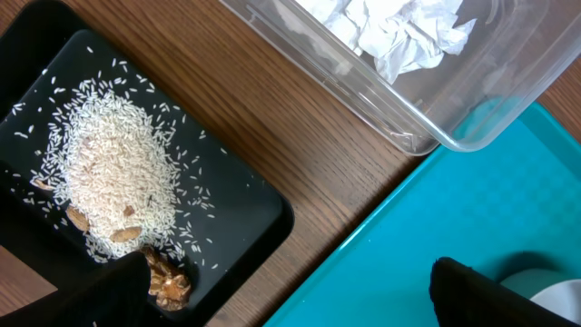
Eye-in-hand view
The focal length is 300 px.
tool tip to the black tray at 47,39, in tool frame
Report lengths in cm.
21.0 cm left, 5.8 cm up and 20.1 cm forward.
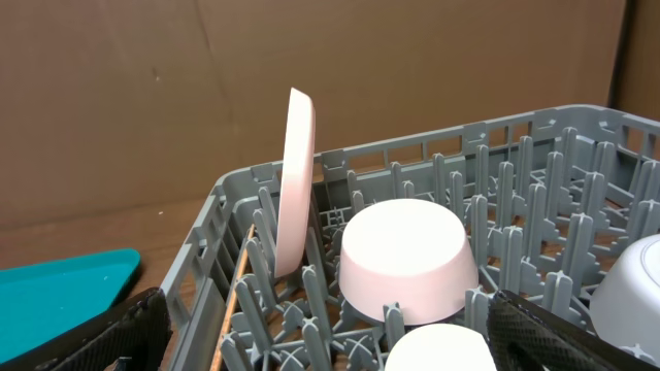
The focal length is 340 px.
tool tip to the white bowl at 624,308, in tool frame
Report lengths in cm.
17.6 cm right, 7.8 cm down and 7.8 cm forward.
